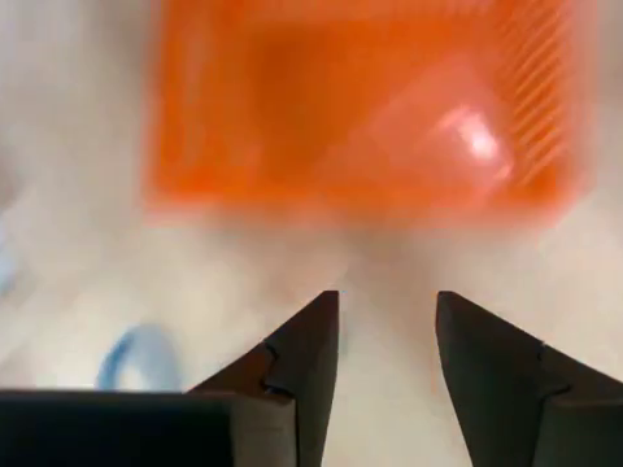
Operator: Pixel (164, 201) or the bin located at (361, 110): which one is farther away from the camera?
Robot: The more distant is pixel (164, 201).
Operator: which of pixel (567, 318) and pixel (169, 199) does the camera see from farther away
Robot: Pixel (169, 199) is the more distant one.
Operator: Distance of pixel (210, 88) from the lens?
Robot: It's 229mm away.
